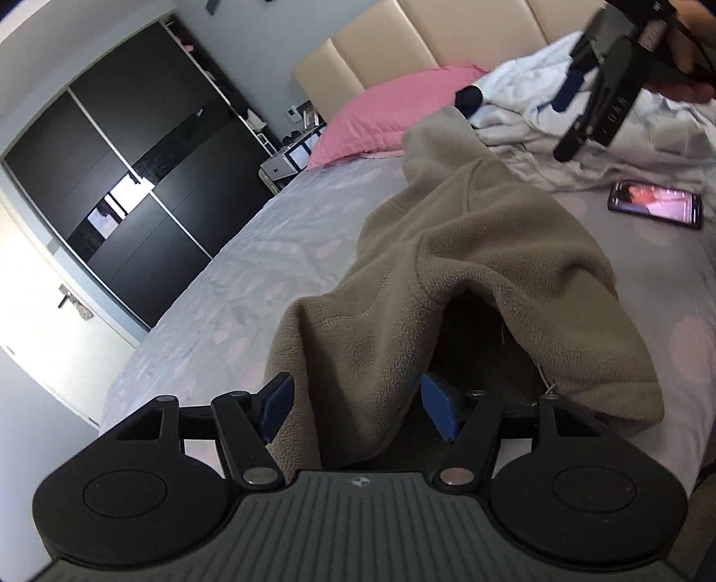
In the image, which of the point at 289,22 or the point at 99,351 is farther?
the point at 99,351

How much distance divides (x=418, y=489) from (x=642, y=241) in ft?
1.409

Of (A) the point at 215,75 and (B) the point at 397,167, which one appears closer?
(B) the point at 397,167

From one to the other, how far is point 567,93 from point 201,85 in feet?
8.914

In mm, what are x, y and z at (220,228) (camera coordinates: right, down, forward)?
(-1066, -525, 2361)

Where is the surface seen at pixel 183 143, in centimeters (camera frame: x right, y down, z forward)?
(-132.5, -115.7, 205.7)

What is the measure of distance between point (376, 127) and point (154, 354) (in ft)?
3.832

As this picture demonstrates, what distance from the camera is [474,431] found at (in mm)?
76

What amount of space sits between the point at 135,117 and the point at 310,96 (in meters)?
1.379

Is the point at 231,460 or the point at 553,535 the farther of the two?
the point at 231,460

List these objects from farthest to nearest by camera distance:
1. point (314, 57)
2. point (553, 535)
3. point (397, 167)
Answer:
1. point (314, 57)
2. point (397, 167)
3. point (553, 535)

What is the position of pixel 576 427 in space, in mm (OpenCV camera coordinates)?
(62, 37, 75)

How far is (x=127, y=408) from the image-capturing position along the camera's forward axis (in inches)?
36.15

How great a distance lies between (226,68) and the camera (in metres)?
2.041

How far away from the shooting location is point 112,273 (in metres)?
1.949

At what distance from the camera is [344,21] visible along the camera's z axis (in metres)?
1.195

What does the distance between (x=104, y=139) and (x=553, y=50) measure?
2.646 m

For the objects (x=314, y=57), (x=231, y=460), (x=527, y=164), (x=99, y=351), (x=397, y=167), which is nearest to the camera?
(x=231, y=460)

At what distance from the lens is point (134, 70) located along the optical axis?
1644 millimetres

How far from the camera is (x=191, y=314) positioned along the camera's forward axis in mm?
1101

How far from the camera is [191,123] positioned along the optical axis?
80.80 inches

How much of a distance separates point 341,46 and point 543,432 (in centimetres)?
169.8

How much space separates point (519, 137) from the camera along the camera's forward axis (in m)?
0.459
